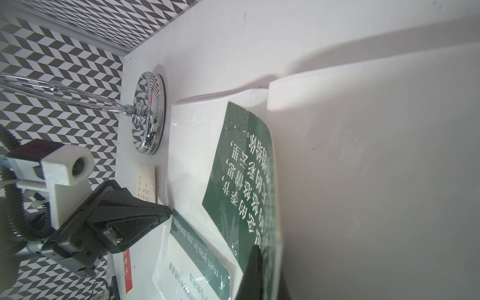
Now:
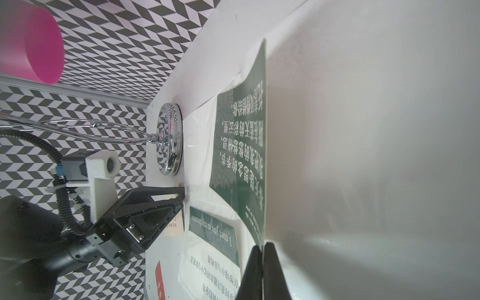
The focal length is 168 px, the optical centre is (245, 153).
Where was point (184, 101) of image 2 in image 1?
[169, 76]
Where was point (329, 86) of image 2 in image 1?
[319, 162]
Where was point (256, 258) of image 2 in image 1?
on the gripper
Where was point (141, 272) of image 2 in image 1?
hidden
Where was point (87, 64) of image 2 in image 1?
out of view
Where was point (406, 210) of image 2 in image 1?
out of view
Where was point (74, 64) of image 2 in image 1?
out of view
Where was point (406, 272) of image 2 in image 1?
out of view
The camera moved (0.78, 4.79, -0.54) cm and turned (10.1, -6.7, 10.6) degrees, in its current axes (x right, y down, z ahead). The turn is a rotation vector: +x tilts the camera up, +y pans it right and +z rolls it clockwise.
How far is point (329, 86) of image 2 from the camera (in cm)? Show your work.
Match in image 1: (319, 162)
Lens distortion: small
Without the rotation = (319, 162) rotated by (-10.1, 6.7, -10.6) degrees = (349, 177)
Parallax in y = 177 - 86 = 91 px
Pixels from centre = 177 - 153 = 24 px
Depth = (focal length × move down - pixels from centre × move ahead) / parallax = (168 × 4.79 - 24 × (-0.54)) / 91 = (804.72 - (-12.96)) / 91 = 817.68 / 91 = 9.0 cm
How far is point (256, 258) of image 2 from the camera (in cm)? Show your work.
Match in image 1: it moves with the camera, so can't triangulate
Estimated depth ≈ 7.9 cm
